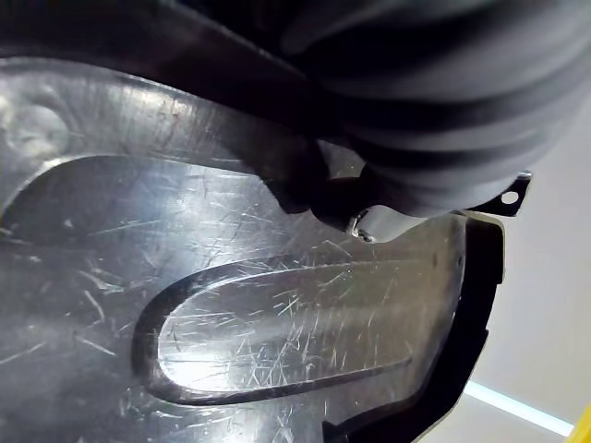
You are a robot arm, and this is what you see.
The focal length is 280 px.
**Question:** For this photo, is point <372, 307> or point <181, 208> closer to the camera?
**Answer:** point <181, 208>

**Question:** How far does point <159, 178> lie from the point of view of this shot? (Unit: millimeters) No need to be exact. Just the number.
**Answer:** 79

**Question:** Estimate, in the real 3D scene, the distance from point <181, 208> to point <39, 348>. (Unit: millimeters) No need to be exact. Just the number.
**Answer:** 49

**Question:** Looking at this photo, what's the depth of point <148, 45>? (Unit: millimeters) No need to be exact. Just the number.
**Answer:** 63

